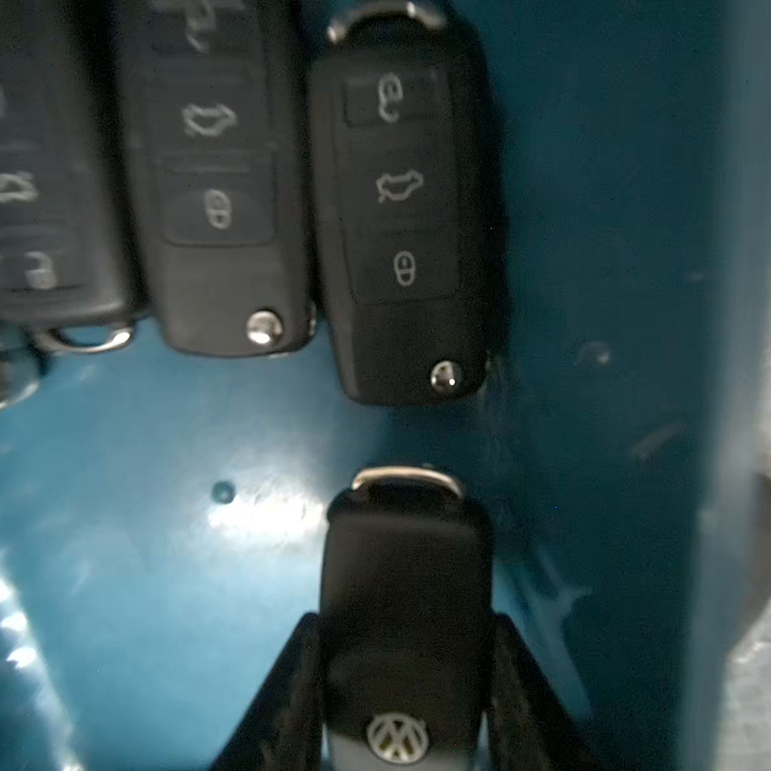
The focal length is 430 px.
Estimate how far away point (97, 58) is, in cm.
7.6
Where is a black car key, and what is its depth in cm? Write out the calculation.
Pixel: (210, 73)
Edges: (131, 180), (304, 171)
Apparent size = sqrt((304 - 131)^2 + (180 - 171)^2) = 173 px
True size ≈ 3.2 cm
Depth = focal length * true size / apparent size = 430 * 3.2 / 173 = 8.0 cm
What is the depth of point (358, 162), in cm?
7.9
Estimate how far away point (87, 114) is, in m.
0.077
